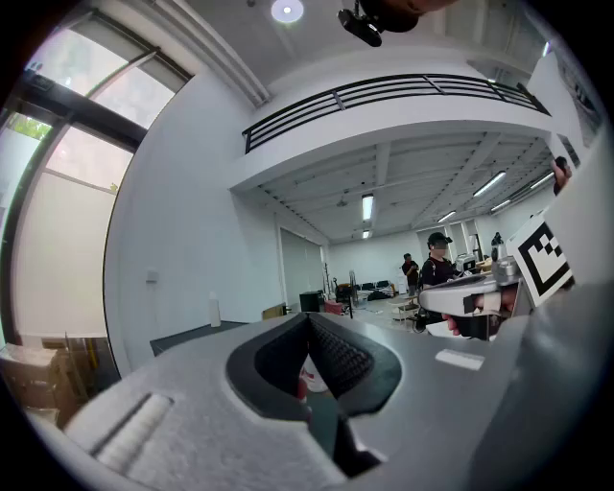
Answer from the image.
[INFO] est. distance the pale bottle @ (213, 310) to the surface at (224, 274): 0.65 m
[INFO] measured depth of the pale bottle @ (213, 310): 0.89 m
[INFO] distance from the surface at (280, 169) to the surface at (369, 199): 1.62 m
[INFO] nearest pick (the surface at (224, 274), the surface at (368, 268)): the surface at (224, 274)
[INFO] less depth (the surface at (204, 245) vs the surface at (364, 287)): the surface at (204, 245)
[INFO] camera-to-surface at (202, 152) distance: 1.34 m
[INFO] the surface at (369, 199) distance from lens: 2.35 m
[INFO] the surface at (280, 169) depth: 1.55 m
